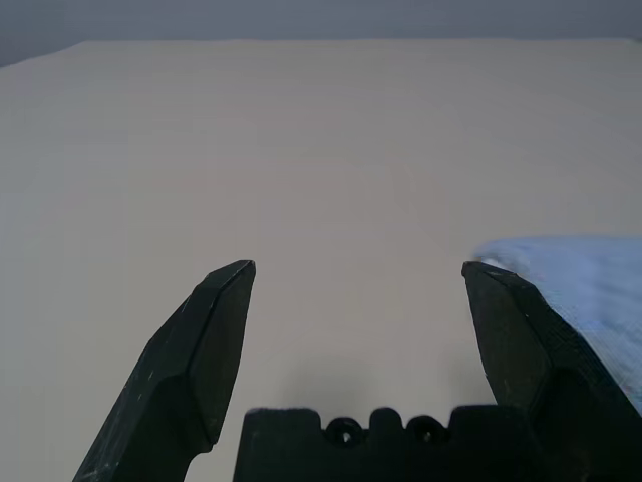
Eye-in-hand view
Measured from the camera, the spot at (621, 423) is 6.5 cm away.
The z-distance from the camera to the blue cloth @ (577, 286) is 17.9 cm.
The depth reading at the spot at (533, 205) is 32.5 cm.
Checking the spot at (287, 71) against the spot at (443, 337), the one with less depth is the spot at (443, 337).
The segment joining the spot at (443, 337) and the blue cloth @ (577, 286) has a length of 7.0 cm.
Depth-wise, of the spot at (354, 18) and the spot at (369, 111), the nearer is the spot at (369, 111).
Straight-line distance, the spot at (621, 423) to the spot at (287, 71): 73.1 cm.
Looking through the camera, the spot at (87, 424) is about 18.2 cm away.
